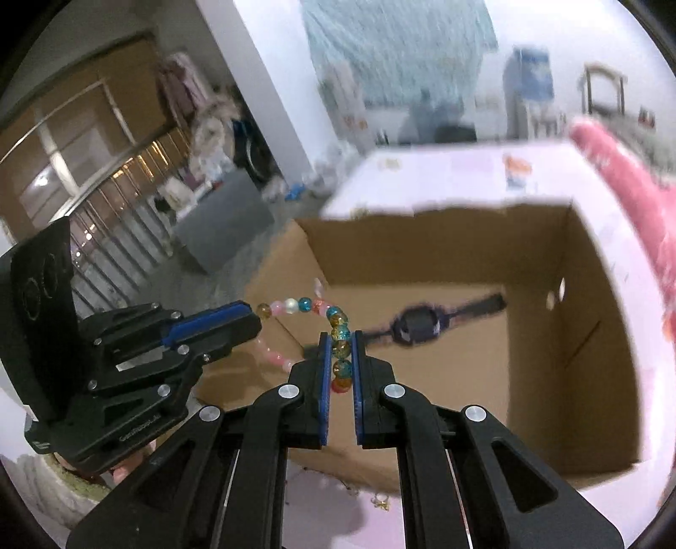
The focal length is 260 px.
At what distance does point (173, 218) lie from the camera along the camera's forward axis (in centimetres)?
117.8

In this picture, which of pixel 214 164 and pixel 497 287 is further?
pixel 214 164

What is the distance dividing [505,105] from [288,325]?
6.470 feet

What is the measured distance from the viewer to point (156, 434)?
67 millimetres

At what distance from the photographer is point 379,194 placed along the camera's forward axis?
454 mm

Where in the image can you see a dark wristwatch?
[416,325]

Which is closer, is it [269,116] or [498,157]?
[498,157]

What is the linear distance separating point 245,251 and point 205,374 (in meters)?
1.311

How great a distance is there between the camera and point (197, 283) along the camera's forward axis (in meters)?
1.369

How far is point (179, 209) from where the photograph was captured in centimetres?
116.7

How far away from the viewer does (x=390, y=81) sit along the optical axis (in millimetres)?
1436

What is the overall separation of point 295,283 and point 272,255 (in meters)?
0.045

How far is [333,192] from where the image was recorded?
1498mm

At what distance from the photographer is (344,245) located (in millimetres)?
299

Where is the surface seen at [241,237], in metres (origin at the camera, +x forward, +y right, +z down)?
(1.499, -0.644, -0.250)

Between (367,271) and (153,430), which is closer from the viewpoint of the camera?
(153,430)

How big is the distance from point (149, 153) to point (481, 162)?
2.618 metres

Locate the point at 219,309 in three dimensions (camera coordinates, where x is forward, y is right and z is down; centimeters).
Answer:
(13.8, -7.4, 1.8)
